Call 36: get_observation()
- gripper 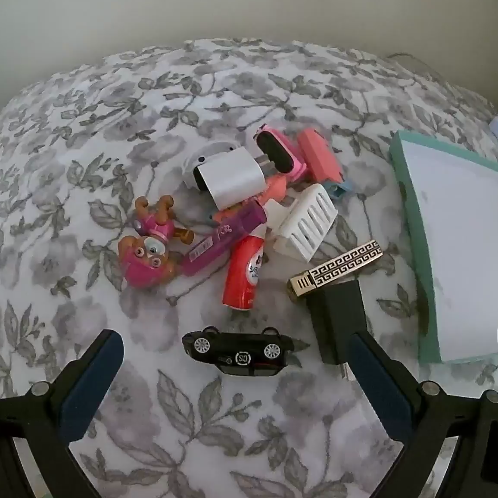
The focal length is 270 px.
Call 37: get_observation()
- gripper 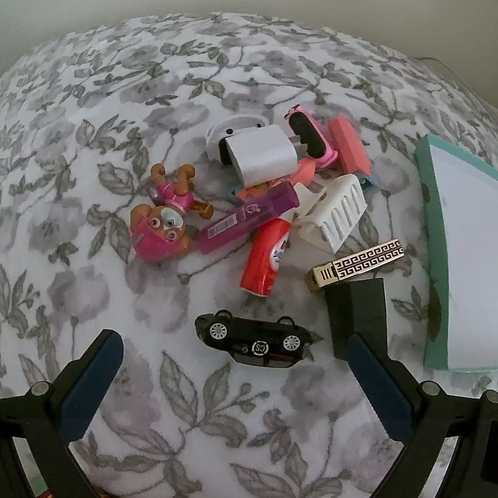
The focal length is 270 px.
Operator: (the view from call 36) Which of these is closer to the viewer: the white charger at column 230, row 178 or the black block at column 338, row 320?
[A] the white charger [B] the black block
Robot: [B] the black block
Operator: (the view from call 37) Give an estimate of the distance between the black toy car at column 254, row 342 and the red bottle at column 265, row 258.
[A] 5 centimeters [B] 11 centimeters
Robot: [A] 5 centimeters
